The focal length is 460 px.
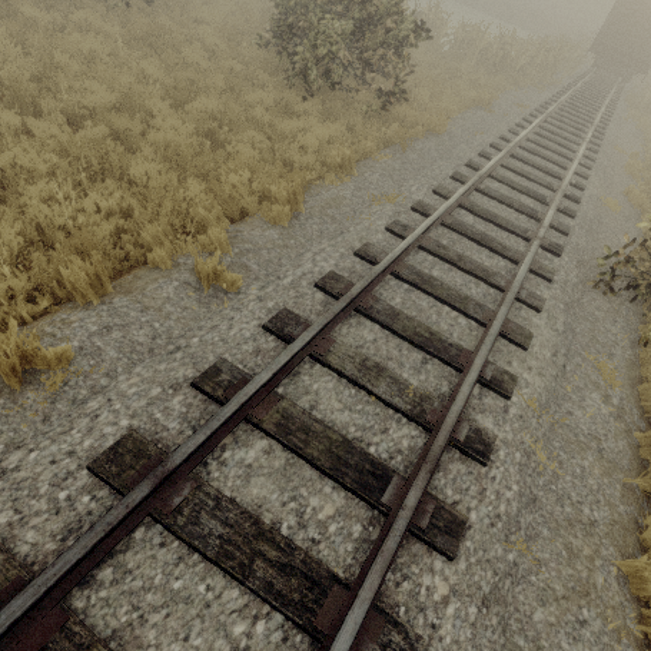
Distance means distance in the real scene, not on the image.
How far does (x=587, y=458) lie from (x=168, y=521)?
409 centimetres

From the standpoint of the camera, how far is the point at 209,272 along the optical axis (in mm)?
4952

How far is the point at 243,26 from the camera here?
46.8 feet

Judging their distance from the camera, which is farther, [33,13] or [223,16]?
[223,16]

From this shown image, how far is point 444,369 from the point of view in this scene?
4838mm

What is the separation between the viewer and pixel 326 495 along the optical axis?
3.47 metres

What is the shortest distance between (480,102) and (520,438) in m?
13.7

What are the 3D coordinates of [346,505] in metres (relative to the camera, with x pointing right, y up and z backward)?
(0.17, -1.38, -3.45)

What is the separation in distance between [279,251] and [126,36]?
823 cm

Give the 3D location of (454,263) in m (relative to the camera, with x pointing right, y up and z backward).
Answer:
(1.85, 0.86, -6.45)

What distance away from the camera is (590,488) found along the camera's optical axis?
432 centimetres

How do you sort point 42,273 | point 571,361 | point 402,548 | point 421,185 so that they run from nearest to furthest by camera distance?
point 402,548 < point 42,273 < point 571,361 < point 421,185

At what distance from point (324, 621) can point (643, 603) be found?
3053 millimetres

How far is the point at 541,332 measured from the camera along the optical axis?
19.1ft

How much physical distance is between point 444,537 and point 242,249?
4.00m

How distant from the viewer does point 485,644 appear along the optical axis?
119 inches

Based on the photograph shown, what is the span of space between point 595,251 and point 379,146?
5119mm

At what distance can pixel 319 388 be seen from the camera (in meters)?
4.24

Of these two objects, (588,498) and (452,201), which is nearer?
(588,498)

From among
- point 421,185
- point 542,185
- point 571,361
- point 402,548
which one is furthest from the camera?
point 542,185

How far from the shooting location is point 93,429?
11.3 ft

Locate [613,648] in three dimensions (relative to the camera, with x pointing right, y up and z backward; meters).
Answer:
(2.20, -2.48, -3.29)

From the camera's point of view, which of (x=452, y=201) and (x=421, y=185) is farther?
(x=421, y=185)
